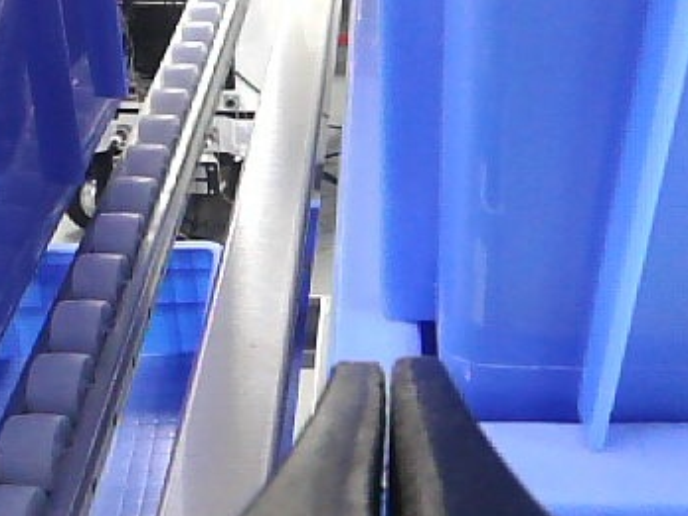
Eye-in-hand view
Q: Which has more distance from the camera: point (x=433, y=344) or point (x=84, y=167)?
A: point (x=84, y=167)
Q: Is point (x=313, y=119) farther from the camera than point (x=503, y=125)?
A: yes
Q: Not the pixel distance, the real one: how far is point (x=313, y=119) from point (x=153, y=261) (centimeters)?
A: 13.9 centimeters
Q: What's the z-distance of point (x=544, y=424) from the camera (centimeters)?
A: 16.8 centimeters
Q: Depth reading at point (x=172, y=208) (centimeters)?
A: 56.1 centimeters
